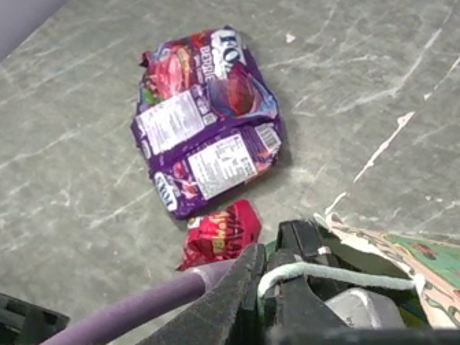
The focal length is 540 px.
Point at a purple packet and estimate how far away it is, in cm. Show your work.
Position in the image: (207, 126)
Edge pixels: (140, 149), (263, 83)
Size in the image = √((263 − 140)² + (149 − 83)²) = 140 px
Real size ≈ 15.0 cm
Depth = focal length × real size ÷ size in the image = 540 × 15.0 ÷ 140 = 57.9 cm
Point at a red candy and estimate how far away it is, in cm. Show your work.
Position in the image: (219, 236)
Edge pixels: (184, 251), (258, 219)
Size in the image = √((258 − 184)² + (251 − 219)²) = 81 px
Real size ≈ 7.9 cm
Depth = focal length × real size ÷ size in the image = 540 × 7.9 ÷ 81 = 52.7 cm
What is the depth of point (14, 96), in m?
0.697
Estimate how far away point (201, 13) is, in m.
0.686
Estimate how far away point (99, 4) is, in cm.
73.6
